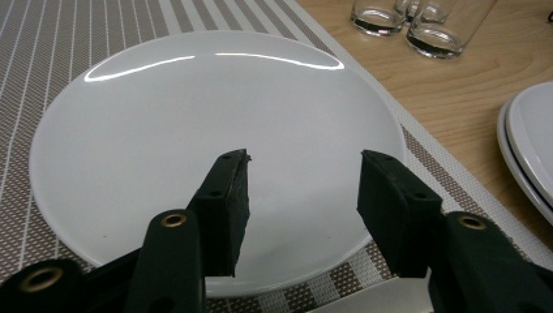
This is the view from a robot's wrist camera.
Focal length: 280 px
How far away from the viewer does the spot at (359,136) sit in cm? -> 18 cm
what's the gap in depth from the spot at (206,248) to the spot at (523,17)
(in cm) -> 30 cm
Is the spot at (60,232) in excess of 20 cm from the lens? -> no
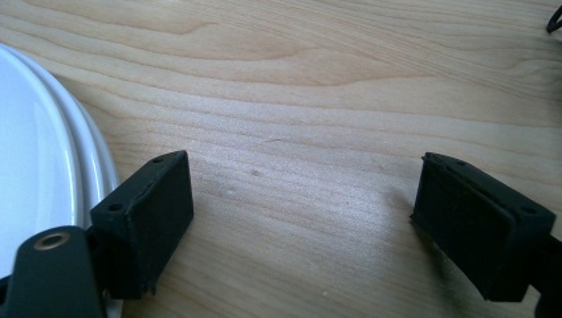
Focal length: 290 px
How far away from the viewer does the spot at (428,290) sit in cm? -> 9 cm
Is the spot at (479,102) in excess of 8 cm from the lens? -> yes
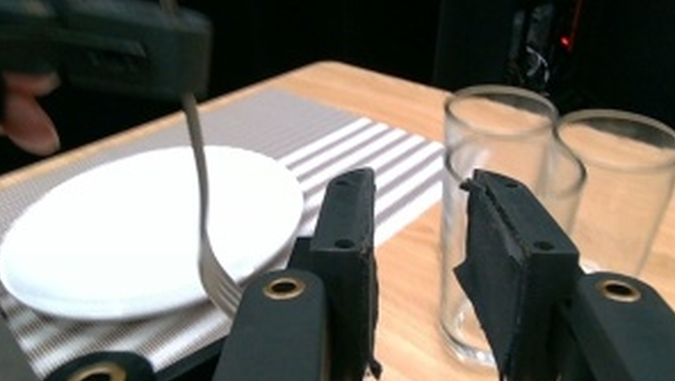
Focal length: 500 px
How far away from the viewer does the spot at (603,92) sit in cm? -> 174 cm
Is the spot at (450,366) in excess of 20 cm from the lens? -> yes
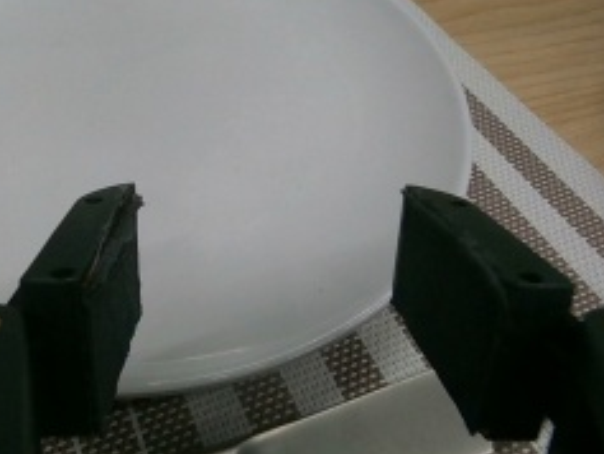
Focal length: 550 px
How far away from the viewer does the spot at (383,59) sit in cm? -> 19 cm
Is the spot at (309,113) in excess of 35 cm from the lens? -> no
